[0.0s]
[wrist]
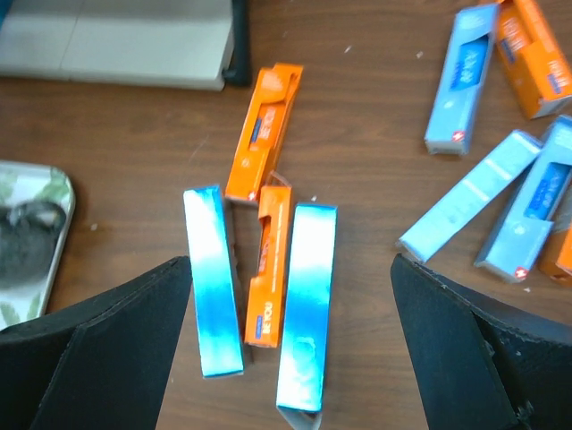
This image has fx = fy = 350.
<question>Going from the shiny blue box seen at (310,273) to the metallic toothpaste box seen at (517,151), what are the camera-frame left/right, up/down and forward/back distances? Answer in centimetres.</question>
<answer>right 20.0 cm, up 11.6 cm, forward 0.6 cm</answer>
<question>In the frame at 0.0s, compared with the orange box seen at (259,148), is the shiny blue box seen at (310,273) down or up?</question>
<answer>down</answer>
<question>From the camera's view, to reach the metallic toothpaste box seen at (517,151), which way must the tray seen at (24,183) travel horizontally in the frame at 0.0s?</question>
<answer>right</answer>
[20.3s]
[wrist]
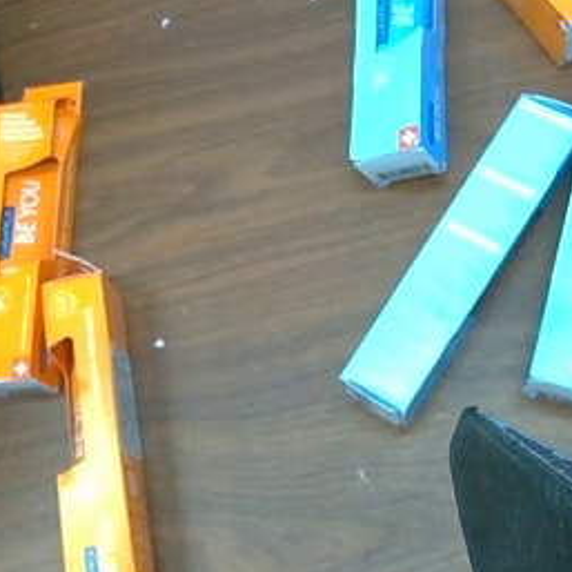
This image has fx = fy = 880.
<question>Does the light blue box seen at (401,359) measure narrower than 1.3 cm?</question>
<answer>no</answer>
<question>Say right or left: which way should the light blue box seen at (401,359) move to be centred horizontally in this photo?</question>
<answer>left</answer>
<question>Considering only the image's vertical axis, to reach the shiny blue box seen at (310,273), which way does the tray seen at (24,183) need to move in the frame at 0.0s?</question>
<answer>down</answer>
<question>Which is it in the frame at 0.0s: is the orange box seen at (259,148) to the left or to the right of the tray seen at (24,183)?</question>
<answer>right</answer>
